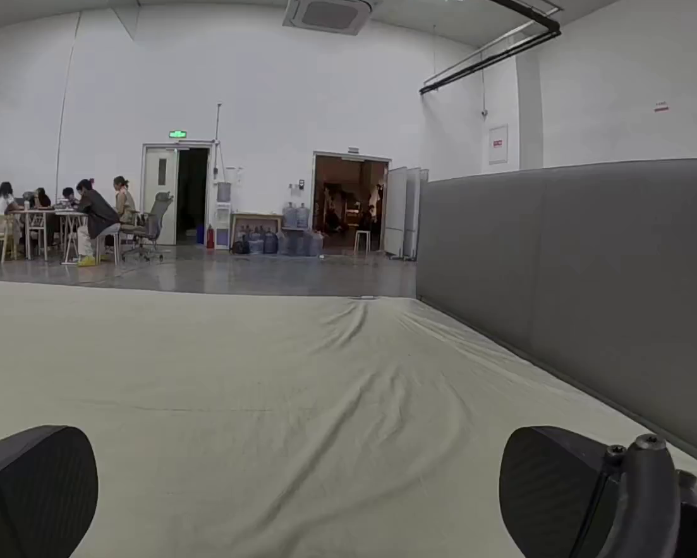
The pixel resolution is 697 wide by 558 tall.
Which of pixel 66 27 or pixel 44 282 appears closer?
pixel 44 282

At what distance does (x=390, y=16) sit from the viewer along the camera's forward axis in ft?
21.388

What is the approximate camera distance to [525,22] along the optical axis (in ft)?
19.150

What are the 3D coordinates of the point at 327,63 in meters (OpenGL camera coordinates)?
(-0.338, 4.546, -6.701)

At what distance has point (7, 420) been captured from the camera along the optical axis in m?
0.376

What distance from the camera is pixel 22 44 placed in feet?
14.628

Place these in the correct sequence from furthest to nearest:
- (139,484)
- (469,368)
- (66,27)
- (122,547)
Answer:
(66,27) → (469,368) → (139,484) → (122,547)

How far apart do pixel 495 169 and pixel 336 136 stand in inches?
149.59

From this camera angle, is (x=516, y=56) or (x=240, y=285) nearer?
(x=240, y=285)

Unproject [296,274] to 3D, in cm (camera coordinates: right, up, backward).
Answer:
(-72.9, 6.0, -503.3)

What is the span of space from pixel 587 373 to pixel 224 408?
763 millimetres

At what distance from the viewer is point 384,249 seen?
25.226 ft

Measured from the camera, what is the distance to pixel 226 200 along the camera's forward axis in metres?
6.496

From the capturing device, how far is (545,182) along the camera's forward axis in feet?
2.676

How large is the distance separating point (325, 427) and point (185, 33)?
8044 mm

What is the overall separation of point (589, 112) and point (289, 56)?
6.302 metres

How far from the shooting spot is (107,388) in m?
0.566

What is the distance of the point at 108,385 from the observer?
0.583 meters

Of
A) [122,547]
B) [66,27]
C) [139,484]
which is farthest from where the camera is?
[66,27]

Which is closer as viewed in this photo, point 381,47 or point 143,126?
point 143,126

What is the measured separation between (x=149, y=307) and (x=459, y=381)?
100.2 cm

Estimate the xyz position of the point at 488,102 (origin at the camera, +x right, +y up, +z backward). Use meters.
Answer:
(3.530, 4.178, -7.707)

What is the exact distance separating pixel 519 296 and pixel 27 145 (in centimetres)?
875.2
